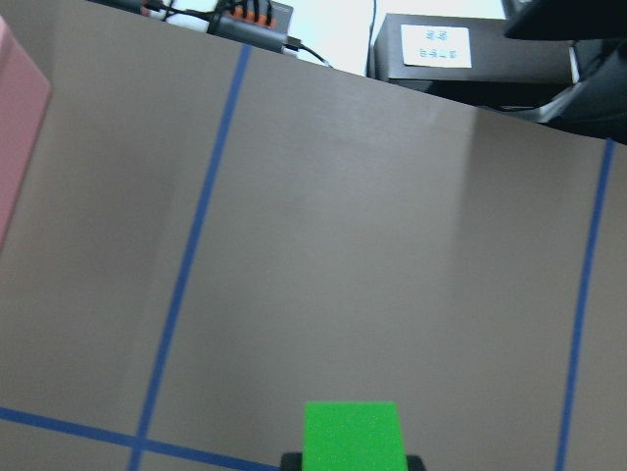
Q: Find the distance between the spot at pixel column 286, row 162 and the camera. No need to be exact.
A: 46 cm
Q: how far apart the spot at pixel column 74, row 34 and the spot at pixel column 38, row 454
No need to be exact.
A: 40 cm
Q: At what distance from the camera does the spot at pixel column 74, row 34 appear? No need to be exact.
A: 45 cm
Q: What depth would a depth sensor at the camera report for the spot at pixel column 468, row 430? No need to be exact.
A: 44 cm
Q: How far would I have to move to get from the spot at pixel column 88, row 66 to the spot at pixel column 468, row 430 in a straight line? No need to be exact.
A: 52 cm
